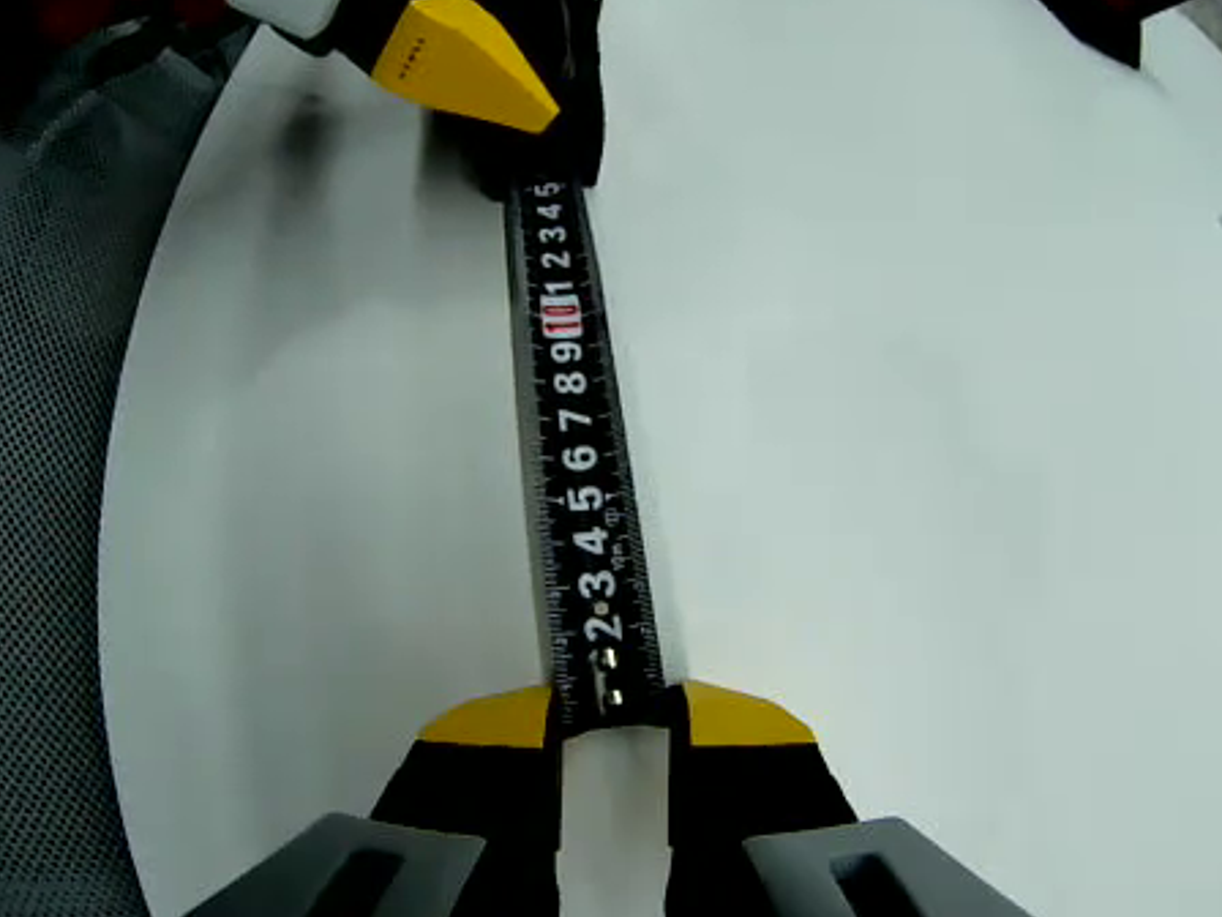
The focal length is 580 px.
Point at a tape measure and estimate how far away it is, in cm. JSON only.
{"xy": [606, 675], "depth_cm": 10.7}
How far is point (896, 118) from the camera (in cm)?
18.9
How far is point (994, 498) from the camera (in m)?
0.14
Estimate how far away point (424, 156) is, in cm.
18.9
